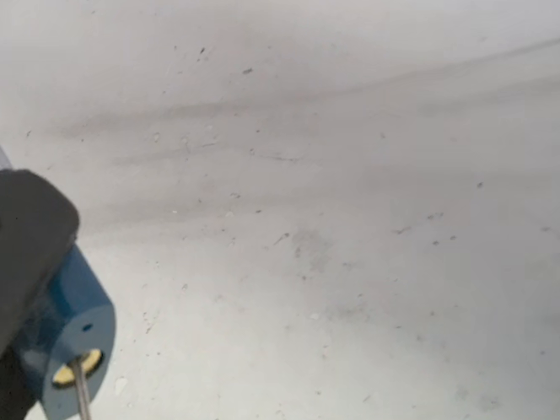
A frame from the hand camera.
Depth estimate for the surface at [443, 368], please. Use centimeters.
28.3 cm
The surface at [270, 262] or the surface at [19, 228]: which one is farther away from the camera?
The surface at [270, 262]
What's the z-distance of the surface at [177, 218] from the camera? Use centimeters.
32.7 cm
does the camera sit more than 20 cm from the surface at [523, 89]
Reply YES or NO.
YES
